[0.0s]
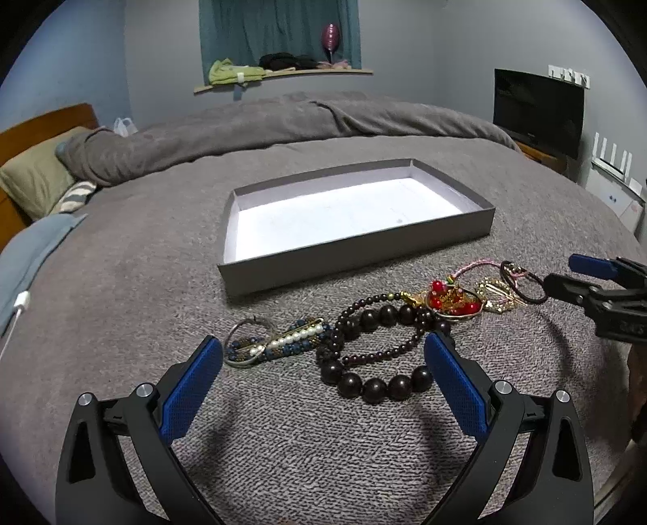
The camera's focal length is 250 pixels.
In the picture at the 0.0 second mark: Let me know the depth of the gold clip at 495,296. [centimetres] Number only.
17.7
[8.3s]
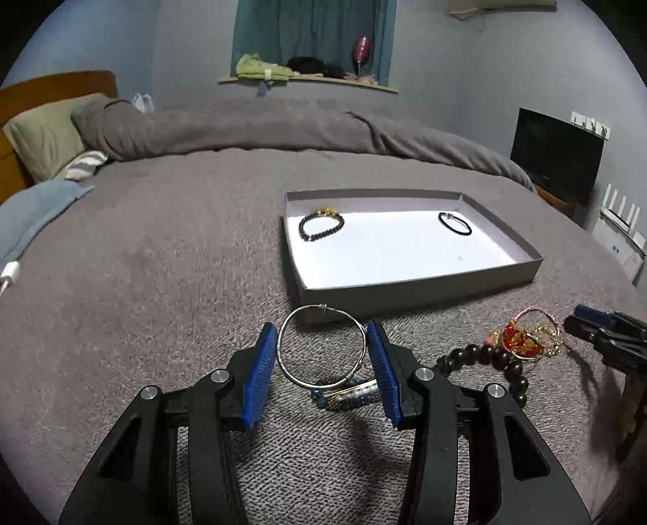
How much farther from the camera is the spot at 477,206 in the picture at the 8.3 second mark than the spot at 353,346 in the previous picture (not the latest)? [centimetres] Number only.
16.9
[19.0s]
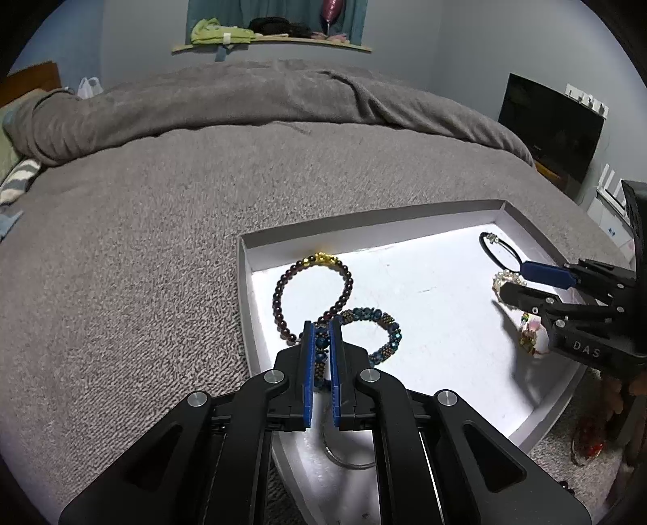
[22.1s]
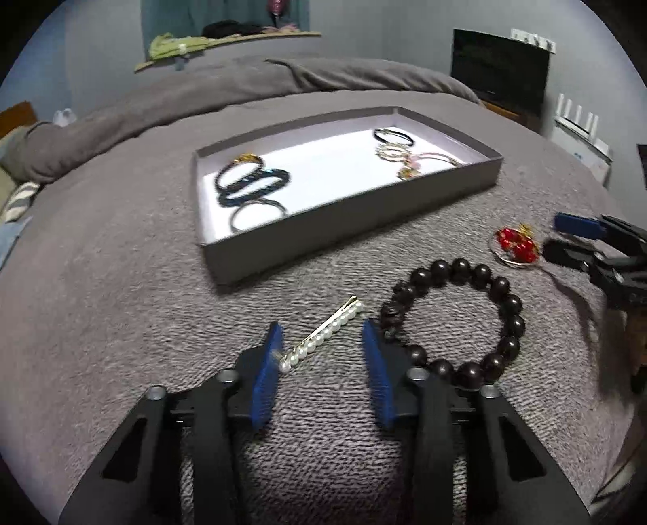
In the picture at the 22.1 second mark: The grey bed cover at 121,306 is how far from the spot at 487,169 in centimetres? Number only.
33.5
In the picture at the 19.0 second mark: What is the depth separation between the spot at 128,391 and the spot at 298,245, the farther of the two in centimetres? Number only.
7.8
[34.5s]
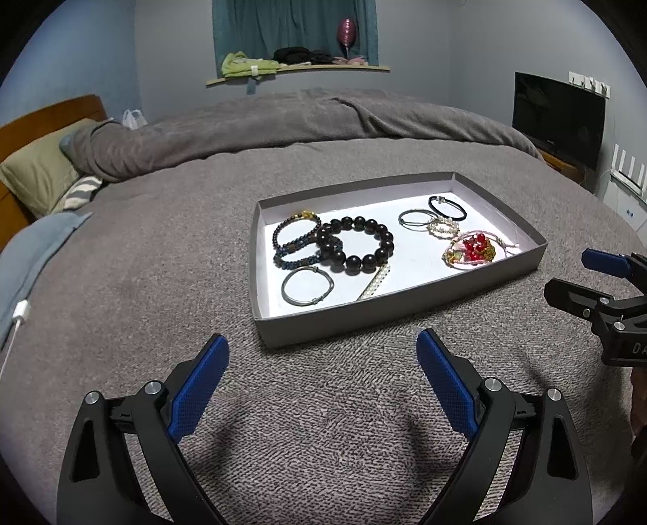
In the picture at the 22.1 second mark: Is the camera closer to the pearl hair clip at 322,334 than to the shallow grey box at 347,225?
yes
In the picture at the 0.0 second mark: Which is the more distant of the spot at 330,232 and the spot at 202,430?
spot at 330,232
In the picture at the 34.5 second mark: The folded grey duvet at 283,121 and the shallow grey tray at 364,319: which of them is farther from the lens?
folded grey duvet
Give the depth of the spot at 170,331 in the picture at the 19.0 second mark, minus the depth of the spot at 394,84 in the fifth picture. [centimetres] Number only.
-166.7
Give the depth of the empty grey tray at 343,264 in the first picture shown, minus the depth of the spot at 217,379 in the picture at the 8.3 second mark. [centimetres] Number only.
14.3
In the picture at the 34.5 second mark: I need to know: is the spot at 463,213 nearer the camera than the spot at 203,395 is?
no
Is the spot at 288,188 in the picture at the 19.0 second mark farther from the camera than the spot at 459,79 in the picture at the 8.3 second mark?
no
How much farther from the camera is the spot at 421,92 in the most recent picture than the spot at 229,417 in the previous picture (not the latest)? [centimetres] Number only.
178.7
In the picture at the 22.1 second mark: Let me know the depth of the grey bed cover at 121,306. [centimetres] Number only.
13.4
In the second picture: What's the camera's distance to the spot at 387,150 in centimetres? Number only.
67.7
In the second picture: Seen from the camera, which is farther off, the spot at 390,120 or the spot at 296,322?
spot at 390,120
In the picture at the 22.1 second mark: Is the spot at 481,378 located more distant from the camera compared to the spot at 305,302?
no
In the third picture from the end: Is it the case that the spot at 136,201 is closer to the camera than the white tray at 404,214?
no
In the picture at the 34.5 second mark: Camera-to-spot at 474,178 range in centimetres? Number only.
40.2
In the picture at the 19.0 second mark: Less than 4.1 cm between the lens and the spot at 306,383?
no
